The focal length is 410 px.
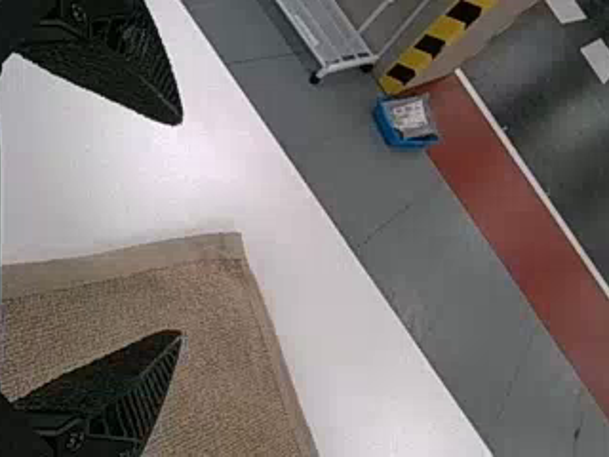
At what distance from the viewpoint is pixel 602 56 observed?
5.63m

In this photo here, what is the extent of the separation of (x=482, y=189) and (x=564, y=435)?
3.919 feet

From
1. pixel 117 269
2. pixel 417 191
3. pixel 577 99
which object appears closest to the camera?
pixel 117 269

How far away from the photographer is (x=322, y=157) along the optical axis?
1549 mm

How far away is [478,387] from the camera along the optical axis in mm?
1480

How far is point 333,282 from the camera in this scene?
0.30 m

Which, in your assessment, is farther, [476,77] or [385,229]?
[476,77]

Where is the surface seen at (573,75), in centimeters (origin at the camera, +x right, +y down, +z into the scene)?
(299.9, -171.2, 428.0)

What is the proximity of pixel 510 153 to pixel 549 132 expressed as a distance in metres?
0.90

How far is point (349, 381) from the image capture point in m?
0.28

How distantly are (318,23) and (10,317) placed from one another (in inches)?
72.32

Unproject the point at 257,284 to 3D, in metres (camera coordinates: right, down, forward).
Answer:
(-0.029, 0.036, 0.270)

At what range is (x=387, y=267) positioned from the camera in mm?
1490

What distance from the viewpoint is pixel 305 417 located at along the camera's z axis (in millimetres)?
249

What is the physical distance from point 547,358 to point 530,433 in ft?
1.35

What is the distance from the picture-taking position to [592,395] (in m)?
1.87

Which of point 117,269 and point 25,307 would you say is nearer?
point 25,307

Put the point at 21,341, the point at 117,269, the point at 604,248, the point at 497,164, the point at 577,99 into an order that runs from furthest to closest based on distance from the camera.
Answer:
1. the point at 577,99
2. the point at 604,248
3. the point at 497,164
4. the point at 117,269
5. the point at 21,341

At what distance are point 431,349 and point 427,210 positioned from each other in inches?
24.16

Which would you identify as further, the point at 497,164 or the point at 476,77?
the point at 476,77

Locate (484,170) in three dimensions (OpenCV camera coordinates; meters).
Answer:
(1.004, -0.324, 2.207)

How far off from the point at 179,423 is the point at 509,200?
235.6 centimetres

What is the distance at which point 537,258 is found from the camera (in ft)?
6.99
